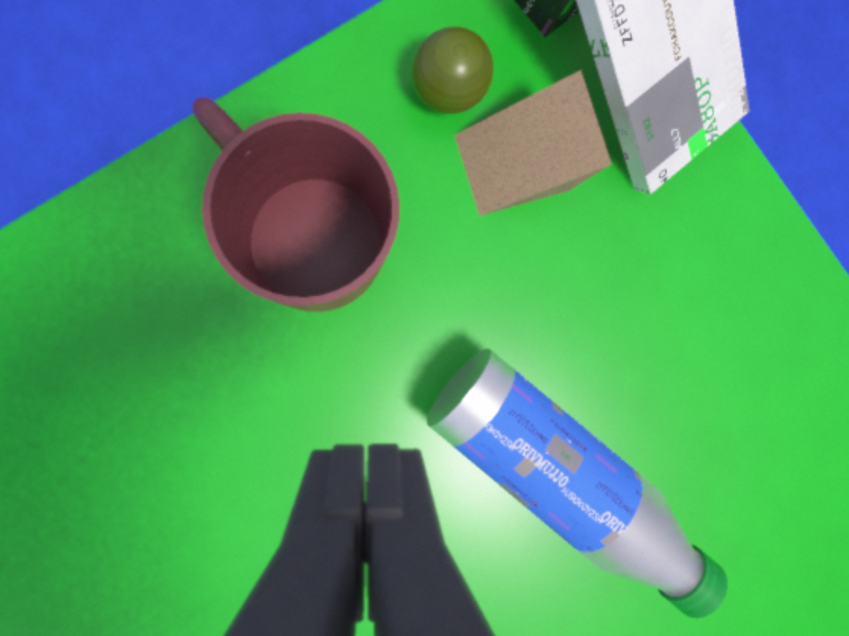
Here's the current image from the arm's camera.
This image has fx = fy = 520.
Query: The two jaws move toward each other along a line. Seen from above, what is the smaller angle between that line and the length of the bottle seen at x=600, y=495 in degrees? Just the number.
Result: 40
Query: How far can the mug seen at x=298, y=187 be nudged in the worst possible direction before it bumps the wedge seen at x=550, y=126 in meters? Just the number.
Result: 0.054
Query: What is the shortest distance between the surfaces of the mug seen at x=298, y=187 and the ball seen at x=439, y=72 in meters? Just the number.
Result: 0.055
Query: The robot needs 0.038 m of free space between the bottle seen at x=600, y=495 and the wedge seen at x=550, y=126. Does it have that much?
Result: yes
